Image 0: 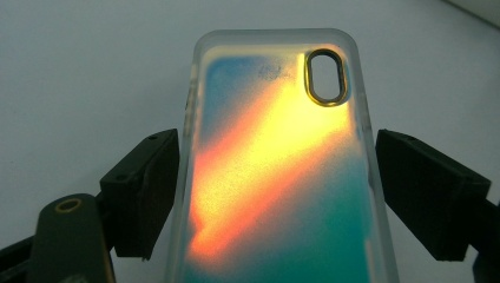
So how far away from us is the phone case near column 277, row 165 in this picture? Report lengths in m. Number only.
0.084
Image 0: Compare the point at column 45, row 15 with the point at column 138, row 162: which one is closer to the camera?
point at column 138, row 162
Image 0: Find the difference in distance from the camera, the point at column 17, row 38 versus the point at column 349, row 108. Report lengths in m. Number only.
0.078
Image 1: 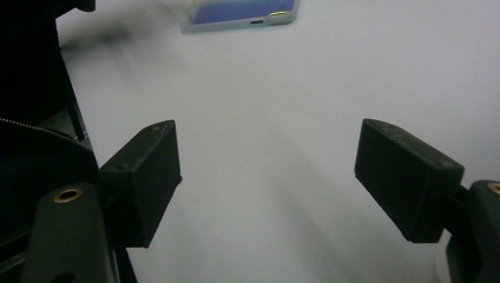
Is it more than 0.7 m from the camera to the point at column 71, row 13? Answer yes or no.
no
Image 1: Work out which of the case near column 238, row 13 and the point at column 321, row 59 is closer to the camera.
point at column 321, row 59
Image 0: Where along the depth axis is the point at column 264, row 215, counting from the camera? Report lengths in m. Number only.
0.078
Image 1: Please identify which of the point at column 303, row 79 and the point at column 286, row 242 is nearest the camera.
point at column 286, row 242
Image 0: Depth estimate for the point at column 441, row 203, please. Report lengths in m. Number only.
0.069
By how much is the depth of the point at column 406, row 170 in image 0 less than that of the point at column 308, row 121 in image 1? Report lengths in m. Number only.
0.124
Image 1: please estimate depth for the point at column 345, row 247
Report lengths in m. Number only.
0.147
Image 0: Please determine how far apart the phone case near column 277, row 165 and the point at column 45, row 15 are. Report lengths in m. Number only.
0.211
